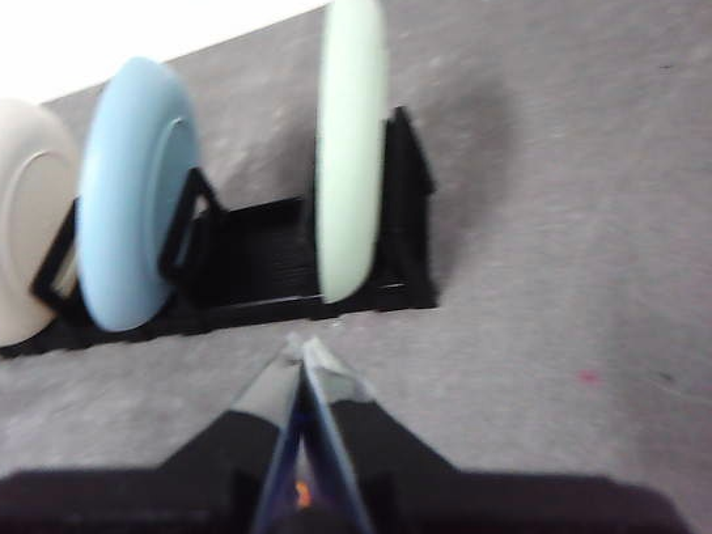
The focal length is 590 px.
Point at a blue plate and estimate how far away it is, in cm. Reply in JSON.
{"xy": [140, 155], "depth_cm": 35.2}
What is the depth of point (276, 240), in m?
0.487
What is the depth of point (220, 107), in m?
0.672
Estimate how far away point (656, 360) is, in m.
0.310
